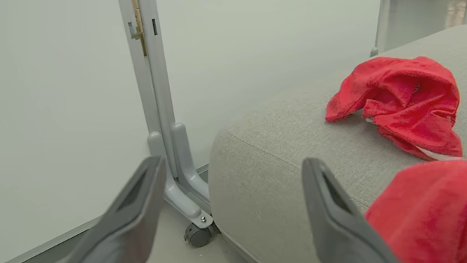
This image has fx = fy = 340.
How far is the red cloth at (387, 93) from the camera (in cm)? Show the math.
True size ≈ 16.2 cm
Opposite edges: (347, 77), (454, 120)
Size in the image = √((454 − 347)² + (120 − 77)²) = 115 px
Distance = focal length × true size / size in the image = 340 × 16.2 / 115 = 47.9 cm
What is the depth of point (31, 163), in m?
0.700
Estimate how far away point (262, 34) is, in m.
0.972
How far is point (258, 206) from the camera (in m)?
0.562
